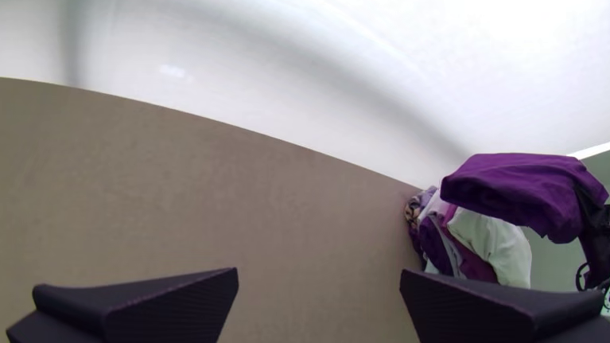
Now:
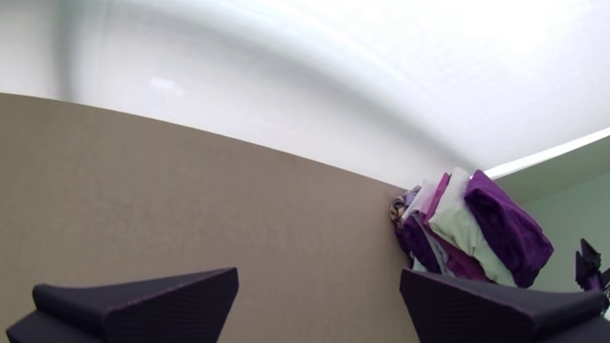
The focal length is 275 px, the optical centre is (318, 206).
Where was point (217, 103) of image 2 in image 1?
[233, 94]
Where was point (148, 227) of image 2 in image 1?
[157, 222]
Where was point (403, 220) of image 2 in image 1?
[419, 220]
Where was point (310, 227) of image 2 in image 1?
[325, 225]
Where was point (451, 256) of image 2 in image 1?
[465, 260]
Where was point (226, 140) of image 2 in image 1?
[241, 132]
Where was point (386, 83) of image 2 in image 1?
[408, 80]
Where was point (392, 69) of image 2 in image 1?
[416, 66]
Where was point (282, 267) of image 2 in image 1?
[296, 267]
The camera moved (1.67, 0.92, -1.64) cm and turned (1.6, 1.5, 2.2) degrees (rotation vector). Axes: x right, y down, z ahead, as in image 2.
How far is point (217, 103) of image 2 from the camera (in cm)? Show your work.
Match in image 1: (233, 94)
Lens distortion: too large to triangulate
Depth ≈ 43.6 cm
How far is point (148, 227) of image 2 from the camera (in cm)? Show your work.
Match in image 1: (157, 222)
Lens distortion: too large to triangulate
Depth ≈ 32.0 cm
